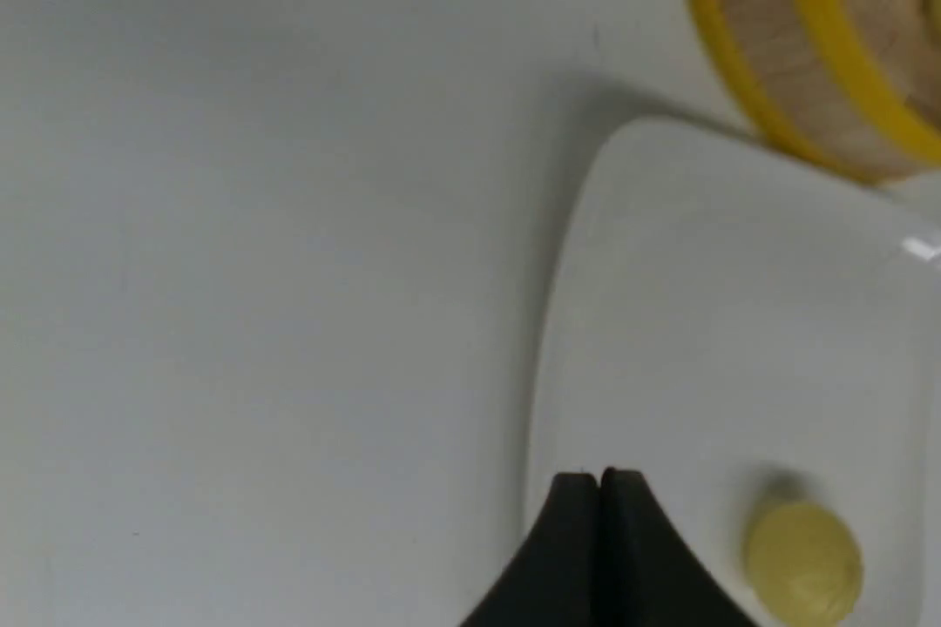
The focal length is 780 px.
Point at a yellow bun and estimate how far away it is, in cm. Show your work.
Pixel: (803, 562)
Endpoints: (745, 564), (862, 564)
Size in pixels = 862 - 745 = 117 px
True size ≈ 4.9 cm
Distance from the camera = focal length × true size / size in pixels = 780 × 4.9 / 117 = 32.7 cm
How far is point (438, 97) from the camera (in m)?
0.276
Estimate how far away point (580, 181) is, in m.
0.307
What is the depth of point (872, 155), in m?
0.357
